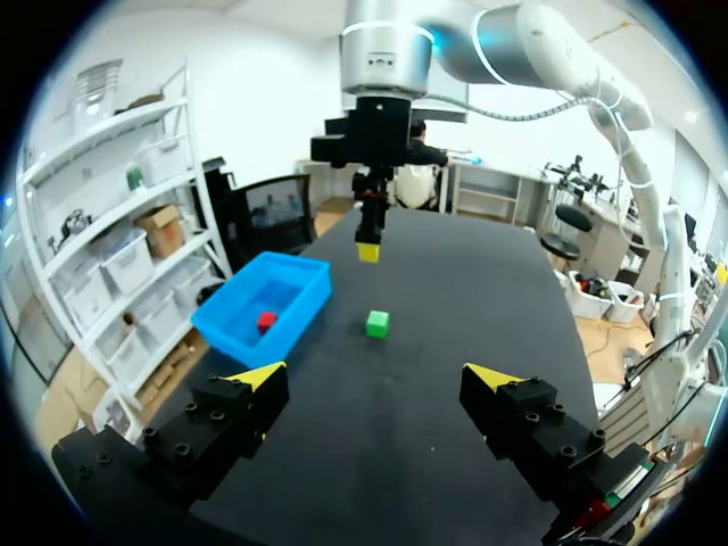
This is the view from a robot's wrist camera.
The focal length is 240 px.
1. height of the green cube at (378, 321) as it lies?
1.2 inches
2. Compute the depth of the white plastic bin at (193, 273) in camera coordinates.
51.4 inches
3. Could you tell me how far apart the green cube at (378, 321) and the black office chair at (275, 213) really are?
40.2 inches
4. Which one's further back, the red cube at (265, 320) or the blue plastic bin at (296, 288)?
the blue plastic bin
